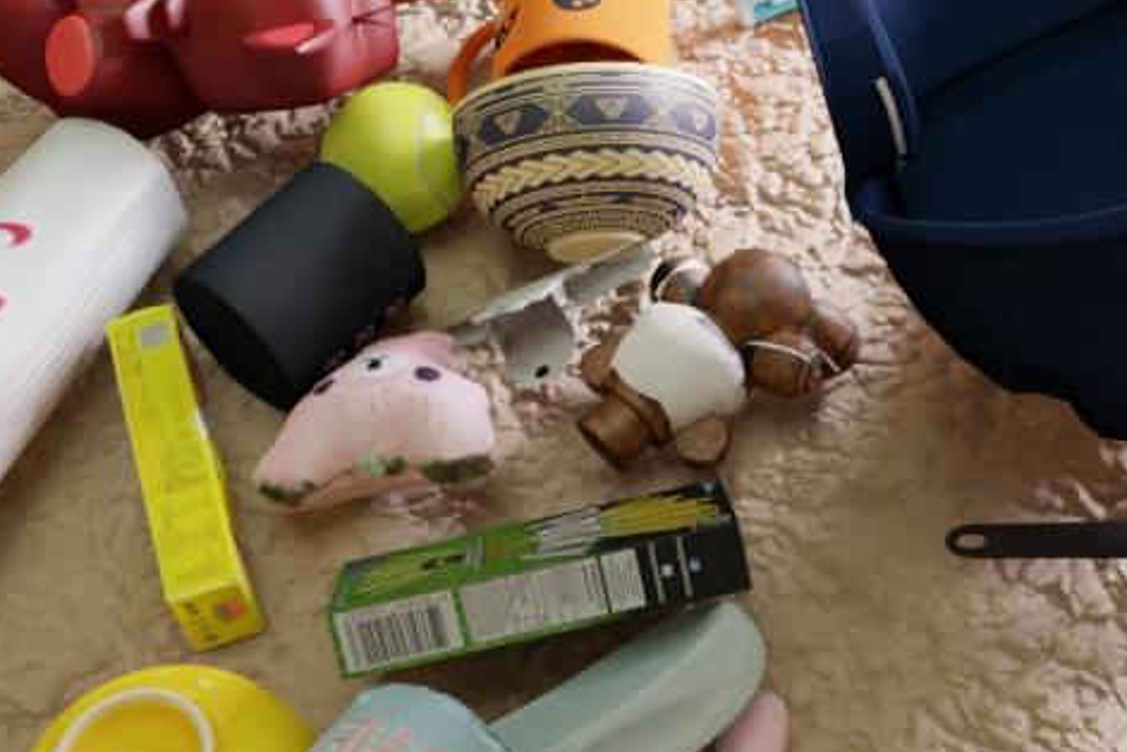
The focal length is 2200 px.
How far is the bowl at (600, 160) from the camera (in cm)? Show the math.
Edge pixels: (456, 150), (718, 150)
Physical size ≈ 10.9 cm
Size in pixels = 718 − 456 = 262 px
Depth = focal length × physical size / size in pixels = 2200 × 10.9 / 262 = 91.5 cm
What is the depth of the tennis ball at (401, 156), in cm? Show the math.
Edge pixels: (342, 101), (463, 199)
Physical size ≈ 6.8 cm
Size in pixels = √((463 − 342)² + (199 − 101)²) = 156 px
Depth = focal length × physical size / size in pixels = 2200 × 6.8 / 156 = 95.9 cm
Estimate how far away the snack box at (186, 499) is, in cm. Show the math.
Edge pixels: (136, 310), (224, 646)
Physical size ≈ 13.8 cm
Size in pixels = √((224 − 136)² + (646 − 310)²) = 347 px
Depth = focal length × physical size / size in pixels = 2200 × 13.8 / 347 = 87.5 cm
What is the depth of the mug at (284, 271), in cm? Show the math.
Edge pixels: (216, 363), (391, 210)
Physical size ≈ 9.8 cm
Size in pixels = √((391 − 216)² + (363 − 210)²) = 232 px
Depth = focal length × physical size / size in pixels = 2200 × 9.8 / 232 = 92.9 cm
